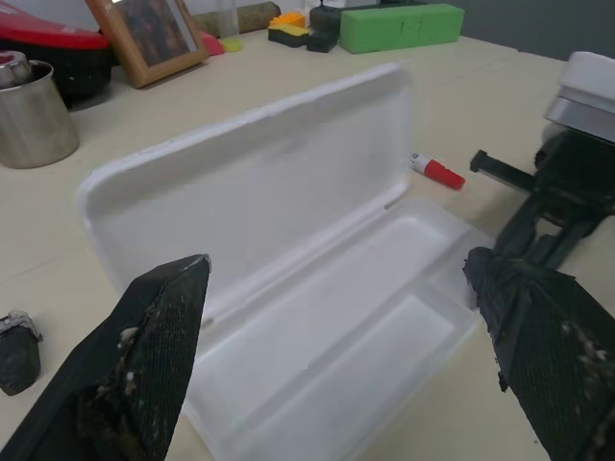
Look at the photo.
- What's the z-distance of the point at <142, 92> from the camera?
Options: 0.124 m | 0.943 m | 0.480 m | 0.244 m
- 0.480 m
- Compared to the point at <164, 336>, how much farther from the lens is the point at <436, 201>?
Options: 0.154 m | 0.103 m | 0.069 m | 0.231 m
- 0.231 m
- Can you tell how far the point at <389, 261> is from the camera?
Options: 0.120 m | 0.248 m
- 0.248 m
